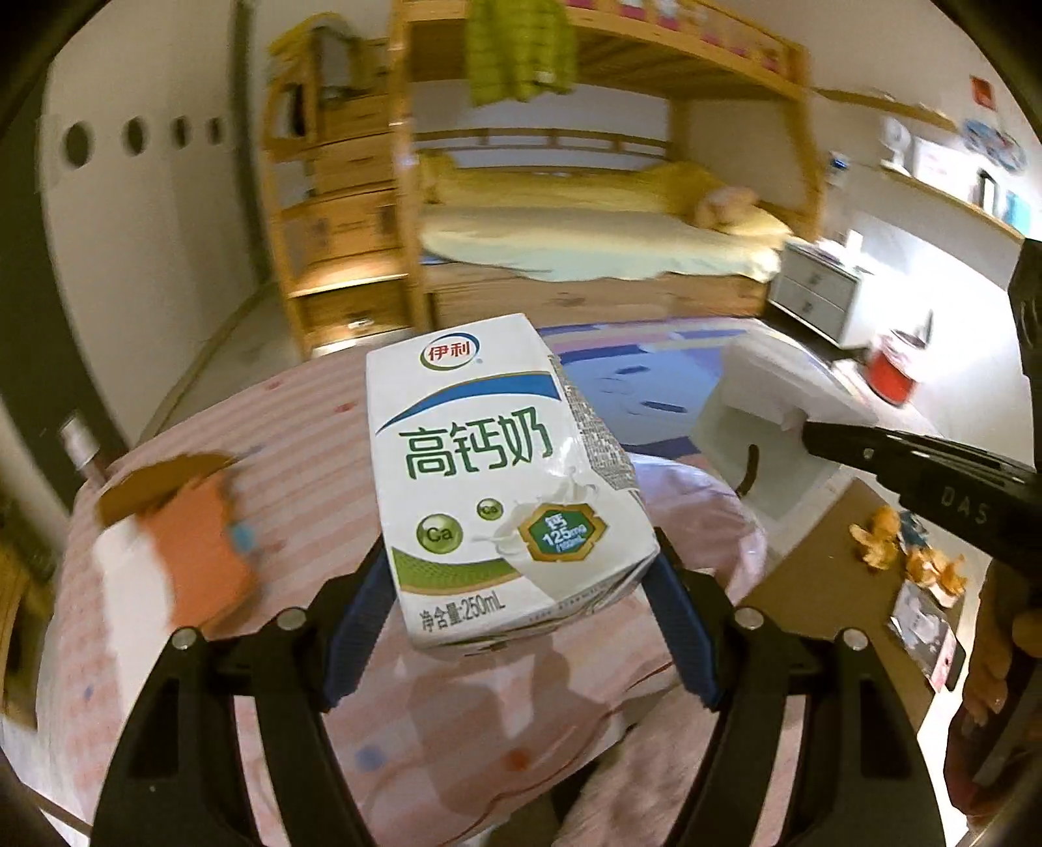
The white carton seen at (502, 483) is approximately 69 millimeters in width.
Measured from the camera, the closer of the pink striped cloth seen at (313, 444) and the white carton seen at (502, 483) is the white carton.
